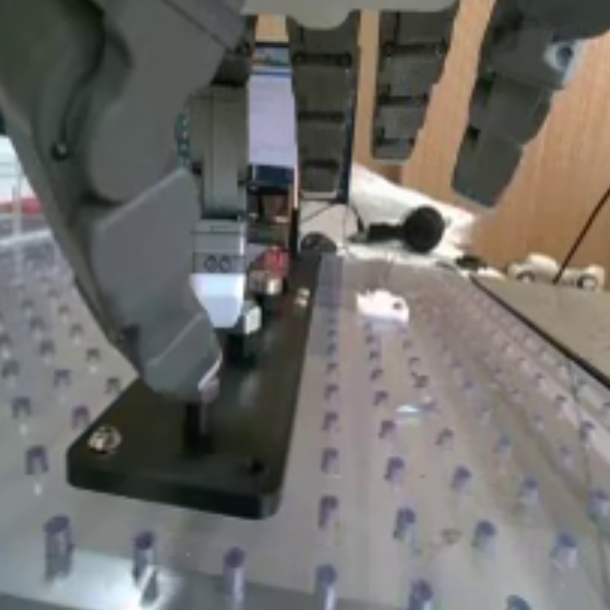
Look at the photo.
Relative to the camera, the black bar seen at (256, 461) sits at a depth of 0.13 metres.
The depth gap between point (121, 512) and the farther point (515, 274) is 2.36 metres.
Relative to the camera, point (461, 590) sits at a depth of 0.11 metres.
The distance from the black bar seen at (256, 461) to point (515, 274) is 2.68 metres.
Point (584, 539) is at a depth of 0.13 metres.
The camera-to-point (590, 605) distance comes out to 0.11 metres.
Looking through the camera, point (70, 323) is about 0.24 metres away.
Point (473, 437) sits 0.18 metres from the camera.
